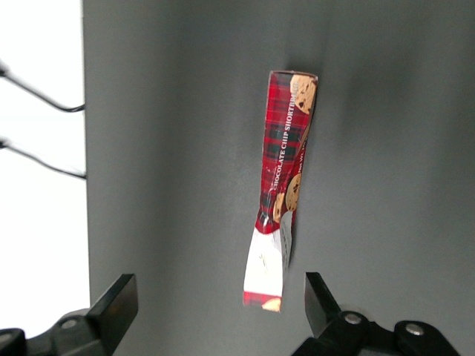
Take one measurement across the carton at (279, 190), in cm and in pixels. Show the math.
Actual size ≈ 23.2 cm
Opposite edges: (265, 309), (294, 71)
Apparent size = √((294 - 265)² + (309 - 71)²) = 240 px
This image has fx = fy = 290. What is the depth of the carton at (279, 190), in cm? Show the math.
Distance = focal length × actual size / apparent size = 290 × 23.2 / 240 = 28.0 cm
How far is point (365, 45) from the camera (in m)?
0.29
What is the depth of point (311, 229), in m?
0.35
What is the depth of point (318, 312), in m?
0.12
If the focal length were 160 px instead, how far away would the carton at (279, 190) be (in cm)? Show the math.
Distance = focal length × actual size / apparent size = 160 × 23.2 / 240 = 15.5 cm
